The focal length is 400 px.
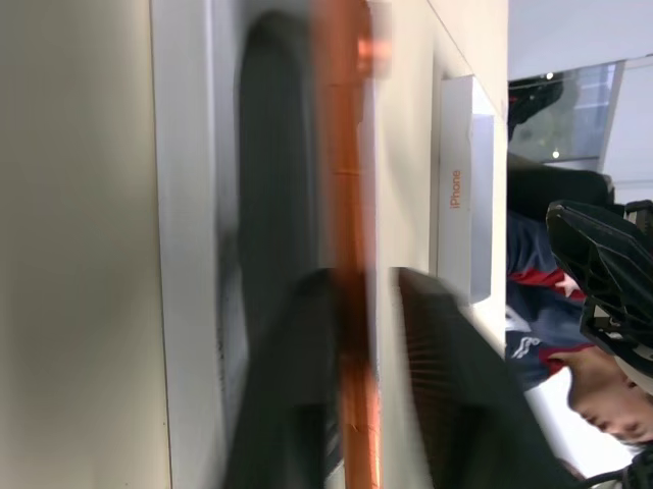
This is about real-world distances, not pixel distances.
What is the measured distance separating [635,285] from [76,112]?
0.635 ft

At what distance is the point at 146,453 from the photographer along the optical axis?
0.11 meters

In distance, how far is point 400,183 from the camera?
0.877 ft

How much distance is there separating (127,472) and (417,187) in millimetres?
247

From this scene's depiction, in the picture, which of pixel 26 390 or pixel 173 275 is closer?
pixel 26 390

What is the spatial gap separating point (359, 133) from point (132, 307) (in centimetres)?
7.4

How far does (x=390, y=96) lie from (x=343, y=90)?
18.2 cm

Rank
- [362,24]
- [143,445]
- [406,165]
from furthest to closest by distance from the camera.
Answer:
[406,165]
[143,445]
[362,24]

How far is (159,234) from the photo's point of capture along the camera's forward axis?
11.0cm

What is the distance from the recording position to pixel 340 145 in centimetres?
8.4

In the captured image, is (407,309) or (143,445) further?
(143,445)

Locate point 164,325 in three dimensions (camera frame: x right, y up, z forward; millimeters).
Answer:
(-46, -22, 113)

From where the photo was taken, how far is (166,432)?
4.58 inches

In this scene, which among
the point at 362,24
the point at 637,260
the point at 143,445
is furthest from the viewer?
the point at 637,260

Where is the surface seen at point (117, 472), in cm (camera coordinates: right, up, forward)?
(-5.5, -6.0, 10.4)

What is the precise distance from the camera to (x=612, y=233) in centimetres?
15.0

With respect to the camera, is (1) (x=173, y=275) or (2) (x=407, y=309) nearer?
(2) (x=407, y=309)

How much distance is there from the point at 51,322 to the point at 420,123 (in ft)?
0.90

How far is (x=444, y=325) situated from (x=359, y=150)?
0.04m

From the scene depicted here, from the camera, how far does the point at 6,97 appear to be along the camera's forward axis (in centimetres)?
8.1

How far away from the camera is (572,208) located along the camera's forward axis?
0.15 metres

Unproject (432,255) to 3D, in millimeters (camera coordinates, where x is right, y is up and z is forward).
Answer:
(83, -7, 321)

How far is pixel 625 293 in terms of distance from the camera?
0.16 m
